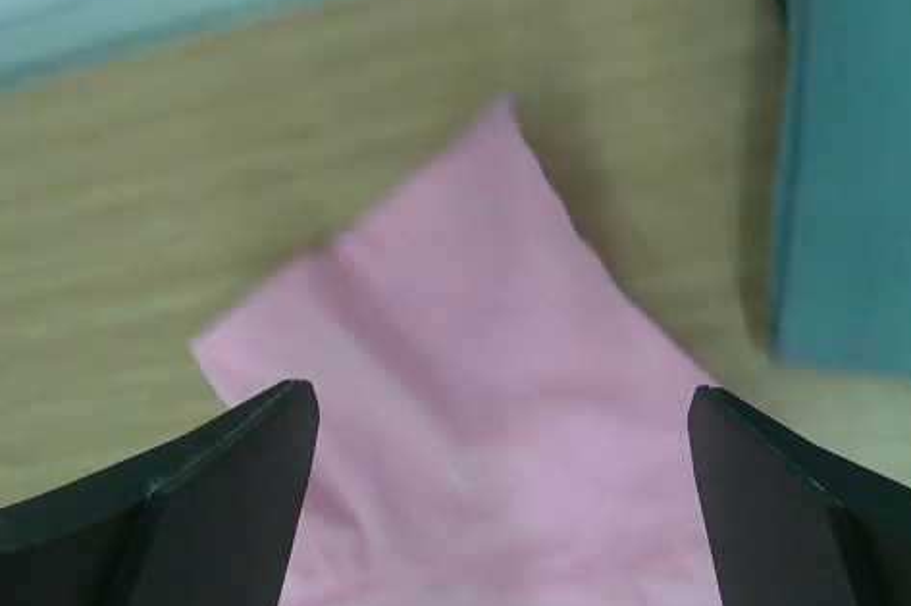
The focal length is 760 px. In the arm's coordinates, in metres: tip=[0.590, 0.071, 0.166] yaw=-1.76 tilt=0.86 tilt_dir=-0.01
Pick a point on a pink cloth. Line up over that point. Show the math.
Pink cloth: pixel (501, 591)
Spot straight below the gripper: (578, 341)
Offset right in the picture ≈ -0.030 m
Offset up in the picture ≈ -0.103 m
Picture right, in the arm's axes = (cos(yaw), sin(yaw)) = (cos(-1.76), sin(-1.76)) = (-0.188, -0.982)
Picture up, in the arm's axes = (-sin(yaw), cos(yaw)) = (0.982, -0.188)
Move = offset right * picture right + offset up * picture up = -0.030 * (-0.188, -0.982) + (-0.103) * (0.982, -0.188) = (-0.096, 0.049) m
New position = tip + move = (0.590, 0.071) + (-0.096, 0.049) = (0.494, 0.120) m
Distance to move = sqrt((-0.096)^2 + 0.049^2) = 0.108 m
Lined up to begin with (within 0.02 m)? 0.108 >= 0.02, so no
